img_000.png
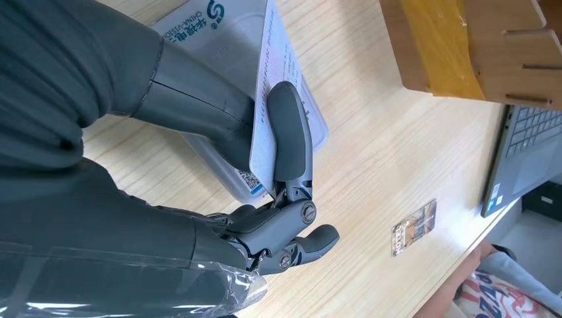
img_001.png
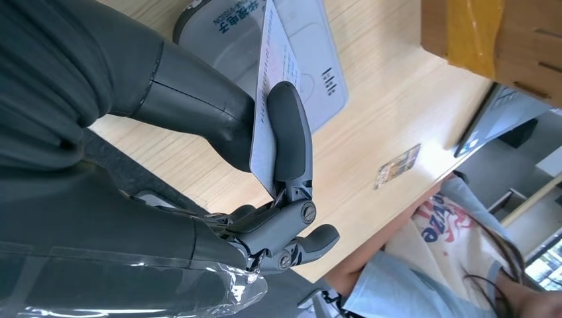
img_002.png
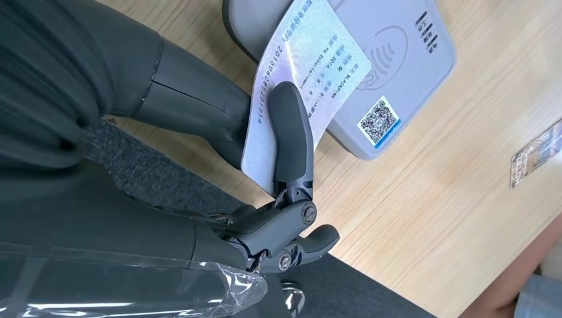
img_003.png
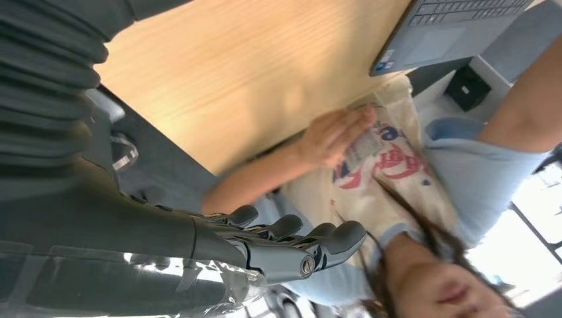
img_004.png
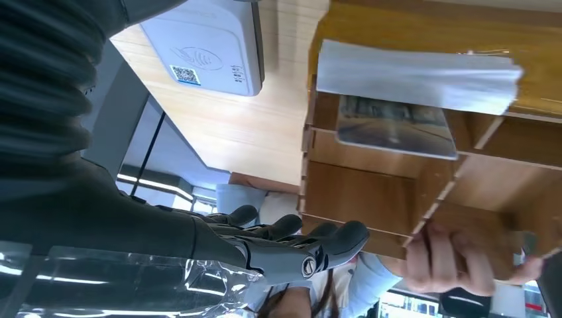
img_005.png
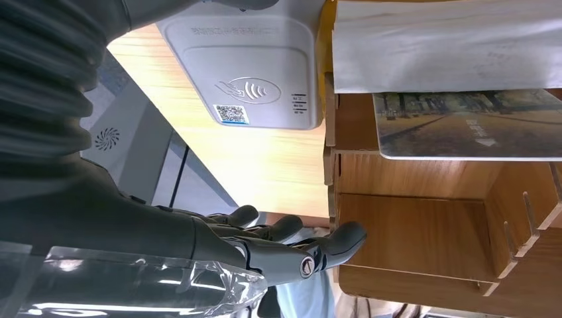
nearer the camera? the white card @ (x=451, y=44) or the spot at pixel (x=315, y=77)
Of the white card @ (x=451, y=44) and the spot at pixel (x=315, y=77), the one in front from the camera's view is the white card @ (x=451, y=44).
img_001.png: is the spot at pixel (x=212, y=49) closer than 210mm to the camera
yes
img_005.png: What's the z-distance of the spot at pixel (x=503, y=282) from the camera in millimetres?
The distance from the camera to the spot at pixel (x=503, y=282) is 183mm.
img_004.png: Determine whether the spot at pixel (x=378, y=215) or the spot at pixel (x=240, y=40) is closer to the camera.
Between the spot at pixel (x=378, y=215) and the spot at pixel (x=240, y=40), the one that comes first in depth is the spot at pixel (x=240, y=40).
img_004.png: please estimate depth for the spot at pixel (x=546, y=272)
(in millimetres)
The picture puts the spot at pixel (x=546, y=272) at a depth of 297mm.
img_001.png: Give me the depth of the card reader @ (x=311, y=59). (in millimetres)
The estimated depth of the card reader @ (x=311, y=59) from the camera is 180mm.
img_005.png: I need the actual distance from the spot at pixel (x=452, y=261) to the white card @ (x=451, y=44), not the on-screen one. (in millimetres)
Between the spot at pixel (x=452, y=261) and the white card @ (x=451, y=44), the distance is 152mm.
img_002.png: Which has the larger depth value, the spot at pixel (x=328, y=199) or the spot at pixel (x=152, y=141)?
Depth comparison of the spot at pixel (x=328, y=199) and the spot at pixel (x=152, y=141): the farther is the spot at pixel (x=328, y=199).
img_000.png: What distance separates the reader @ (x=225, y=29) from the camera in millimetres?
The camera sees the reader @ (x=225, y=29) at a depth of 153mm.
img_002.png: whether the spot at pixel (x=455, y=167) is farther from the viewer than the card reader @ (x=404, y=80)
yes
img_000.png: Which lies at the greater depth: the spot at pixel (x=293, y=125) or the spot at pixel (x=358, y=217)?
Of the two, the spot at pixel (x=293, y=125) and the spot at pixel (x=358, y=217), the farther is the spot at pixel (x=358, y=217).
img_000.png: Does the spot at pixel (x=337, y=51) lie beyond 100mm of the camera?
yes
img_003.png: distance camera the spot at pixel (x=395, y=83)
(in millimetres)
The z-distance from the camera to the spot at pixel (x=395, y=83) is 609mm.
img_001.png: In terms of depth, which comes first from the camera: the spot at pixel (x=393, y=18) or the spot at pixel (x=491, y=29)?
Of the spot at pixel (x=393, y=18) and the spot at pixel (x=491, y=29), the lower depth value goes to the spot at pixel (x=491, y=29).
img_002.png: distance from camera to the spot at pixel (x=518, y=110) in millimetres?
The spot at pixel (x=518, y=110) is at a depth of 265mm.
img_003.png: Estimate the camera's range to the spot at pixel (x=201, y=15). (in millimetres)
Measured from the camera, the spot at pixel (x=201, y=15) is 285mm away.
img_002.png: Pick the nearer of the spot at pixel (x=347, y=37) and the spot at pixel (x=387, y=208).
The spot at pixel (x=347, y=37) and the spot at pixel (x=387, y=208) differ in depth, and the closer of them is the spot at pixel (x=347, y=37).
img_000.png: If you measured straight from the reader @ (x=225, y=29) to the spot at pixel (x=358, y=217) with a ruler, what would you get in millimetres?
As the crow flies, the reader @ (x=225, y=29) to the spot at pixel (x=358, y=217) is 234mm.
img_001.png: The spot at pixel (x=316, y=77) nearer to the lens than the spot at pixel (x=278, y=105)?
no
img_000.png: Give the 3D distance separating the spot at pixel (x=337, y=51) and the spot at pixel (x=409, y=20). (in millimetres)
The segment joining the spot at pixel (x=337, y=51) and the spot at pixel (x=409, y=20) has a length of 60mm.
